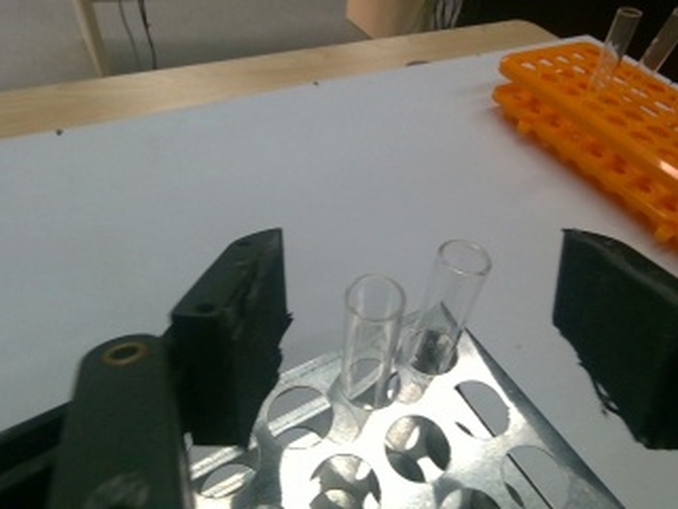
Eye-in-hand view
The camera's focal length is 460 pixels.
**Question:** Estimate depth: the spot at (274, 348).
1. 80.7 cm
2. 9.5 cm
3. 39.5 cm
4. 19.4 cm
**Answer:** 2

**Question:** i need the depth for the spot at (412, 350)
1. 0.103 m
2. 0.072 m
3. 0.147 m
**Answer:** 3

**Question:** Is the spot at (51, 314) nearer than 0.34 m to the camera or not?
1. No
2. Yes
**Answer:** 2

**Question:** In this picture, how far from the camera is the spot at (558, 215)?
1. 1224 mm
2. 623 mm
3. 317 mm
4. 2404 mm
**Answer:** 3

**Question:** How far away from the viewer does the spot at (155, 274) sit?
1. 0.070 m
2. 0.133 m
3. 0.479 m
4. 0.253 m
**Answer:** 4

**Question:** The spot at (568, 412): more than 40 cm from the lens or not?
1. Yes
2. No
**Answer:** 2

